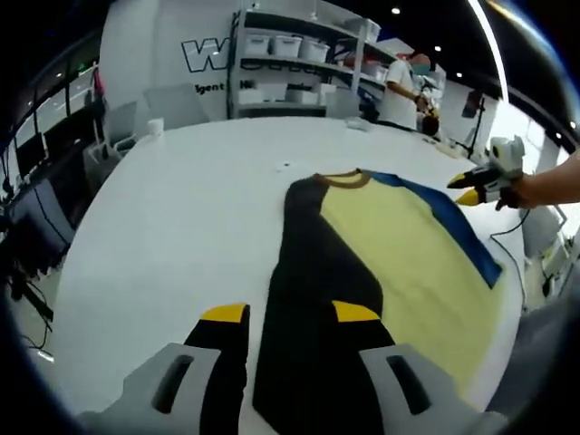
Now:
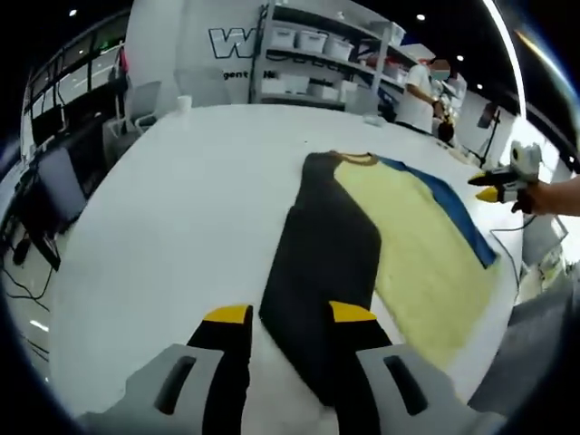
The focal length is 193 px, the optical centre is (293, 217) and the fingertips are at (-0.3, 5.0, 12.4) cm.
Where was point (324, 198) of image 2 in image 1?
[312, 248]
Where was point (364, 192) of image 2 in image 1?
[358, 225]
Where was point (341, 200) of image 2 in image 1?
[331, 244]
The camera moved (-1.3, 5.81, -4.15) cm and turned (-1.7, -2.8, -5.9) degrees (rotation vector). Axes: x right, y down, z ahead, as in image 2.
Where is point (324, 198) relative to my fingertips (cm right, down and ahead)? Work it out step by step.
Same point in image 1: (312, 248)
Lens distortion: small
Corrected for the turn = (312, 248) rotated by (1.7, 2.8, 5.9) degrees = (318, 245)
Disparity in y = 245 - 198 = 47 px
Pixels from centre = 245 - 217 = 28 px
Depth = (focal length · move down - pixels from centre · move ahead) / disparity = (193 · 5.81 - 28 · (-4.15)) / 47 = (1121.33 - (-116.2)) / 47 = 1237.53 / 47 = 26.3 cm
Right of the camera = (x - centre x) · depth / focal length = (324 - 293) · 26.3 / 193 = 4.2 cm
Down from the camera = (y - centre y) · depth / focal length = (198 - 217) · 26.3 / 193 = -2.6 cm
Offset = (right, down, depth) - fingertips = (4.2, -2.6, 26.3) - (-0.3, 5.0, 12.4) = (4.5, -7.6, 13.9) cm
Would the fingertips close on that exact spot? no
